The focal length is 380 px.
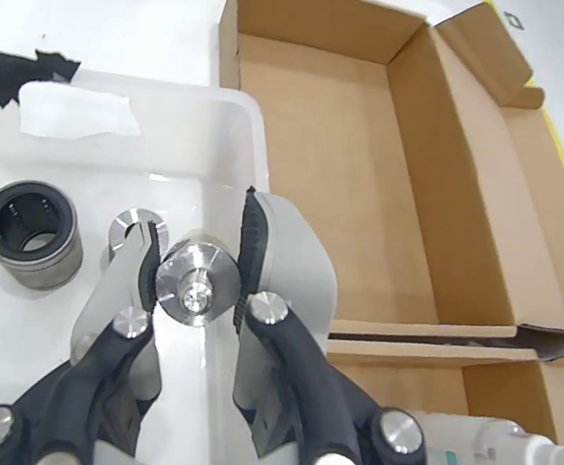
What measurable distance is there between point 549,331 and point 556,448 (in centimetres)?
12.3

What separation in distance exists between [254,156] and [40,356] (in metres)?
0.196

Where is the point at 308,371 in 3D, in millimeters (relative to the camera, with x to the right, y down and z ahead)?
(5, 28, 78)

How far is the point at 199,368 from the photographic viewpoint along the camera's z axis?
0.271 metres

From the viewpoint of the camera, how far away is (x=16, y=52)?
0.962 ft

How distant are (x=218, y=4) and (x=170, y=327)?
35.6 centimetres

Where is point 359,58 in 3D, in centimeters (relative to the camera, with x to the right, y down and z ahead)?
(8.9, -20.4, 45.3)

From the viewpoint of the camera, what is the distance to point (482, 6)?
0.411 meters

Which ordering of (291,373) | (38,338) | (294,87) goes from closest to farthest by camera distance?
(291,373), (38,338), (294,87)

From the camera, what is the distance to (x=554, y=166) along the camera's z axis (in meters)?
0.534

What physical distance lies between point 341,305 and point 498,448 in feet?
0.468

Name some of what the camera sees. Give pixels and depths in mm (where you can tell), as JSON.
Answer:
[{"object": "silver stepped metal cylinder", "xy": [199, 291], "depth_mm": 111}, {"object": "black-lined bearing sleeve", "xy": [28, 232], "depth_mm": 237}, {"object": "small silver collar", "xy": [132, 220]}]

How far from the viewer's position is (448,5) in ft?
6.168

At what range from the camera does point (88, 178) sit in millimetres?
281

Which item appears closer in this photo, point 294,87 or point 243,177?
point 243,177

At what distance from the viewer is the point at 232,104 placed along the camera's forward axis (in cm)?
24.3

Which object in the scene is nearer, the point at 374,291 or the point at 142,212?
the point at 142,212

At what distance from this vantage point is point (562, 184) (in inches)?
20.67
